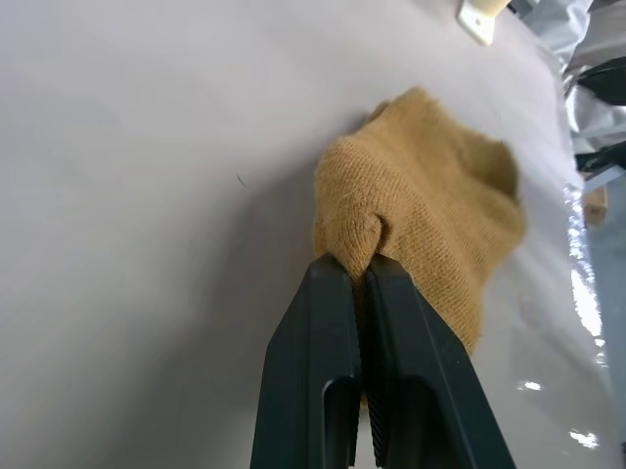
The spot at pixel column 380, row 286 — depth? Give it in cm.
Roughly 7.5 cm
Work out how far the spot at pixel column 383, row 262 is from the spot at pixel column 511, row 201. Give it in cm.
Roughly 14.1 cm
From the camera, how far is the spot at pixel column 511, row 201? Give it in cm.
Roughly 19.4 cm
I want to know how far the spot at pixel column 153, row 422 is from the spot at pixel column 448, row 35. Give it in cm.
Roughly 36.6 cm
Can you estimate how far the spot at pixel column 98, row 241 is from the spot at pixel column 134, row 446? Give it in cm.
Roughly 4.9 cm
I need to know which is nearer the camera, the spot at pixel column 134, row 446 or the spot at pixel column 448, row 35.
The spot at pixel column 134, row 446
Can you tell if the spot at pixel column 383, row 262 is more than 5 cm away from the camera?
Yes
